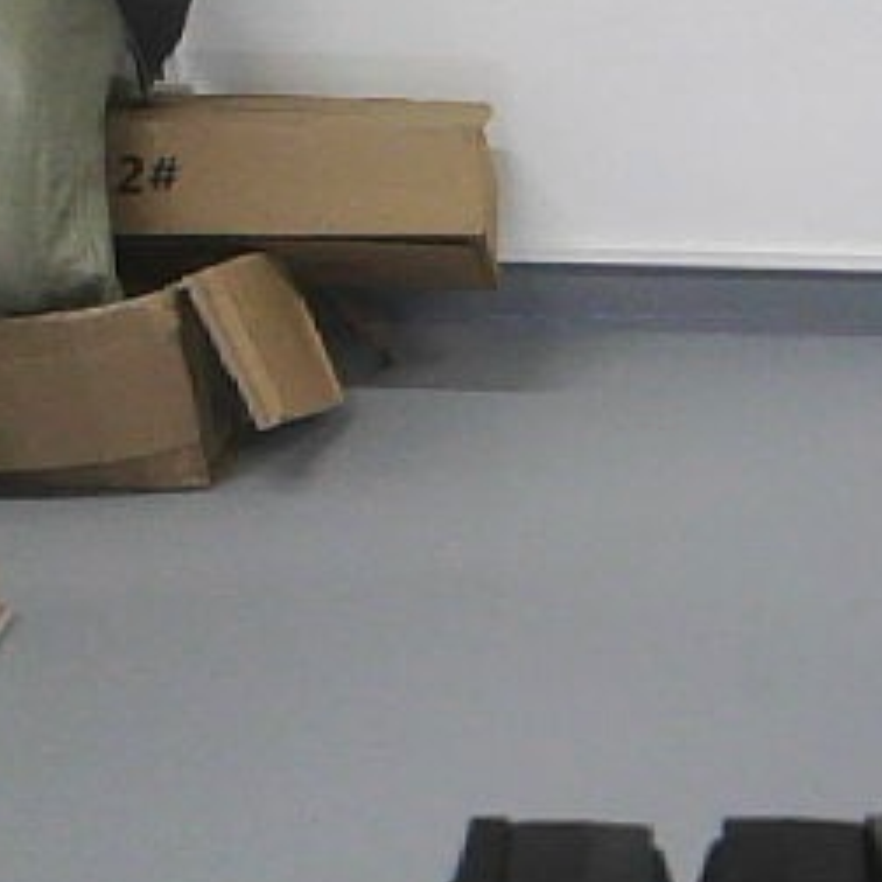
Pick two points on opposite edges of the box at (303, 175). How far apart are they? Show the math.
True size ≈ 24.5 cm
Opposite edges: (300, 278), (306, 99)
Size in the image = √((306 - 300)² + (278 - 99)²) = 179 px
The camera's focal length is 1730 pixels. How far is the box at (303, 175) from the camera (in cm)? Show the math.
Distance = focal length × true size / size in the image = 1730 × 24.5 / 179 = 236.8 cm
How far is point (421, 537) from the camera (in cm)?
203.5
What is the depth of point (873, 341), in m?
2.58
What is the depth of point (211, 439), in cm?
214.8
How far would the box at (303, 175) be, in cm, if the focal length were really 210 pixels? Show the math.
Distance = focal length × true size / size in the image = 210 × 24.5 / 179 = 28.7 cm
